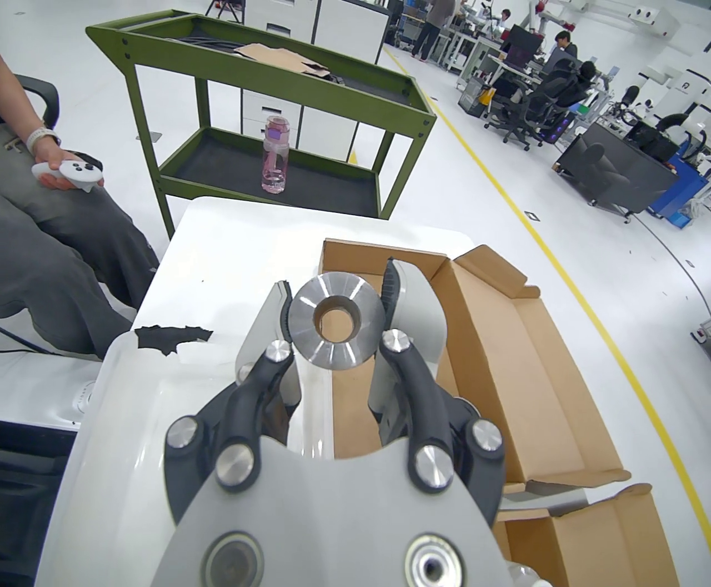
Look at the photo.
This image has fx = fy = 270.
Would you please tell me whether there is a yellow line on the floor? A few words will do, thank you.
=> Yes, there is.
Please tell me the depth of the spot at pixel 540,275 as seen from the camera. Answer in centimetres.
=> About 164.1 cm
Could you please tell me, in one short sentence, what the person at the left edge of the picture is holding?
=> It is a white handheld controller.
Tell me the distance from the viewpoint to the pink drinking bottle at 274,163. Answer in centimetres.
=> About 80.5 cm
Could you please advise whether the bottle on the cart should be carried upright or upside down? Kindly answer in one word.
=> Upright
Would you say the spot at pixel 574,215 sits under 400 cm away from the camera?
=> Yep
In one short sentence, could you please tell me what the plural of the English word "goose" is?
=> The plural of "goose" is "geese".
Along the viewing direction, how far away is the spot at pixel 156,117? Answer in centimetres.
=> About 179.7 cm
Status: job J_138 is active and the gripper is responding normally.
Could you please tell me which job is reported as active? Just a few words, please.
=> Job J_138
